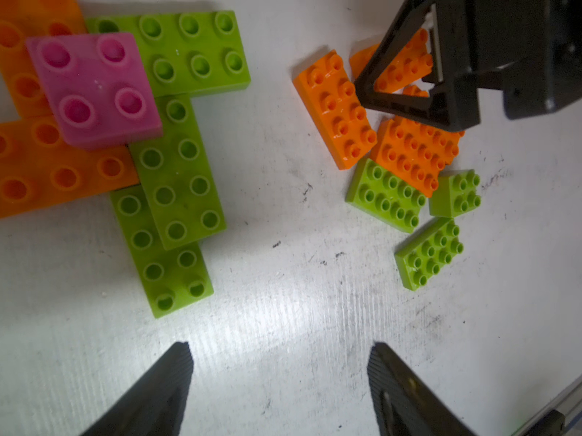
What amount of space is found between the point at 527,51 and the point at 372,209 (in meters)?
0.101

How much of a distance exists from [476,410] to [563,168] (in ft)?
0.925

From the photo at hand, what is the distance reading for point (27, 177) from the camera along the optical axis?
88 mm

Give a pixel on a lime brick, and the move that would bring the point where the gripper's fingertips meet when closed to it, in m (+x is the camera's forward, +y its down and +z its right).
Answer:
(384, 196), offset (0.086, -0.065, 0.072)

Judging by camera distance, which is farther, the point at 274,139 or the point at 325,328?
the point at 325,328

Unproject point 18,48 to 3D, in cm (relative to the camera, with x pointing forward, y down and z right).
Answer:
(8.3, -5.7, -9.8)

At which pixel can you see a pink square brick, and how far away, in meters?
(96, 91), 0.080 meters

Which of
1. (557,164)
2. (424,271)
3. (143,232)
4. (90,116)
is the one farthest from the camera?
(557,164)

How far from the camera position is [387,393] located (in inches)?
3.19

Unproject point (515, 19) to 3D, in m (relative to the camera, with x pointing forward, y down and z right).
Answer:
(0.100, -0.073, 0.088)

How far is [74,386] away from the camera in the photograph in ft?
0.386

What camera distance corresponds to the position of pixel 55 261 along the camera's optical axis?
0.361 ft

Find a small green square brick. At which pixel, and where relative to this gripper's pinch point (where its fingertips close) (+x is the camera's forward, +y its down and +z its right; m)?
(456, 192), offset (0.105, -0.069, 0.136)

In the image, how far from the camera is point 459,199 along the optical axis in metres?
0.200

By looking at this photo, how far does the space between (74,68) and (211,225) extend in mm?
72

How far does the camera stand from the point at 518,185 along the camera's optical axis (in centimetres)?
26.9

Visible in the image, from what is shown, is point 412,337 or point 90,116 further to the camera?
point 412,337

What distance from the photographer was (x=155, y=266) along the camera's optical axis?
0.388 feet

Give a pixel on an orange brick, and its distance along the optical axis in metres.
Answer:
[417, 150], 0.192 metres

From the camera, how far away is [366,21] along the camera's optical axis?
6.78 inches

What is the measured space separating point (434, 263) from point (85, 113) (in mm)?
235
